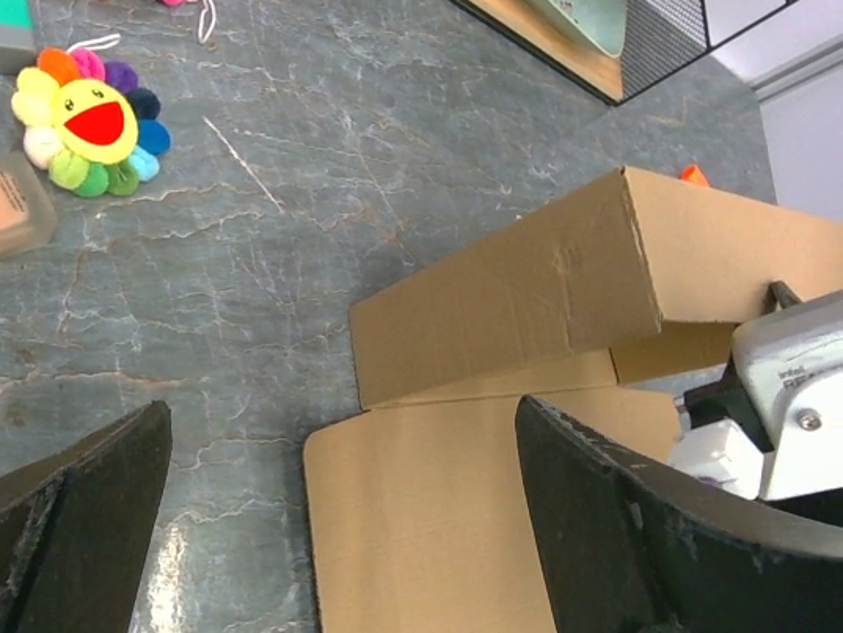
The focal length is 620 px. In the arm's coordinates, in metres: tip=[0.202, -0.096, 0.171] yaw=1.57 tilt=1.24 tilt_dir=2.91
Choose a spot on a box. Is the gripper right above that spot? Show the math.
Box: pixel (625, 283)
Where the gripper would land: (147, 466)
Gap right in the picture ≈ 0.119 m
Gap up in the picture ≈ 0.058 m
Picture right, in the arm's axes = (cos(yaw), sin(yaw)) = (cos(1.57), sin(1.57)) = (0.001, 1.000)
Picture up, in the arm's axes = (-sin(yaw), cos(yaw)) = (-1.000, 0.001)
Move = gap right * picture right + gap up * picture up = 0.119 * (0.001, 1.000) + 0.058 * (-1.000, 0.001) = (-0.058, 0.119) m
Target = tip + move = (0.202, -0.096) + (-0.058, 0.119) = (0.144, 0.023) m
Distance to move = sqrt((-0.058)^2 + 0.119^2) = 0.132 m
Lined up (within 0.02 m)? 0.132 >= 0.02, so no
